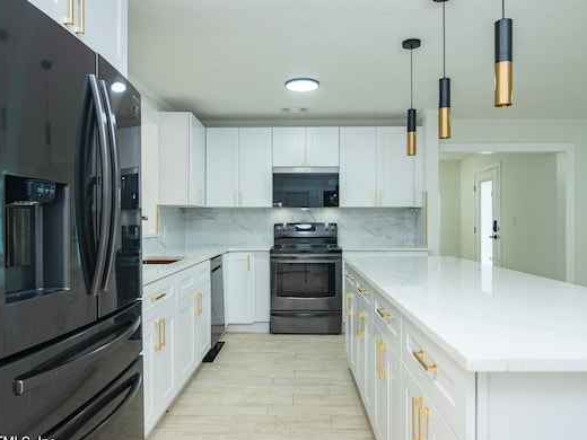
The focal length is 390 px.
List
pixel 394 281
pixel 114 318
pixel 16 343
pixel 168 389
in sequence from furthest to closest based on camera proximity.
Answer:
1. pixel 168 389
2. pixel 394 281
3. pixel 114 318
4. pixel 16 343

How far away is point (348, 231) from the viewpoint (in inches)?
184

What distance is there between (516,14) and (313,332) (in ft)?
10.3

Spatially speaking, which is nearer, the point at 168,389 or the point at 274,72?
the point at 168,389

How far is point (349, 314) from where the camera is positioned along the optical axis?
2.87m

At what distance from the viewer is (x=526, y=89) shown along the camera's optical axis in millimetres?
3458

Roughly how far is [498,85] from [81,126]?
1.36 m

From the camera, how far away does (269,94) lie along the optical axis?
3.61 m

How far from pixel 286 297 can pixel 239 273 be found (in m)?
0.56

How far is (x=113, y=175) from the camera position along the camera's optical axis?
1167 millimetres

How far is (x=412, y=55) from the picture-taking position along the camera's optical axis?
2748mm

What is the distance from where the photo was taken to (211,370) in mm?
3069

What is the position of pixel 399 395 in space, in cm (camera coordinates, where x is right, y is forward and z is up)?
(39, 145, -65)

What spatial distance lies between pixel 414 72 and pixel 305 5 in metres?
1.32

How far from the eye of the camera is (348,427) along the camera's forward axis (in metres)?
2.21

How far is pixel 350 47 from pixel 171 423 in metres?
2.60

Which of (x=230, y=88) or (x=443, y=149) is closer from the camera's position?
(x=230, y=88)

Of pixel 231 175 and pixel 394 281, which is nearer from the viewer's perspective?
pixel 394 281

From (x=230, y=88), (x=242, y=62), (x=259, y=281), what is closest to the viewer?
(x=242, y=62)

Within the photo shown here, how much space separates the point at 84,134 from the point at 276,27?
1.60 m

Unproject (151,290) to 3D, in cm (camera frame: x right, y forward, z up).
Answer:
(-72, 198, -36)

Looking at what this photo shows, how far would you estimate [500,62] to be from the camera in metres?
1.36

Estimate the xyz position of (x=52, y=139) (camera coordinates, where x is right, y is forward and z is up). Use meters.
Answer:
(-0.61, 0.98, 0.20)
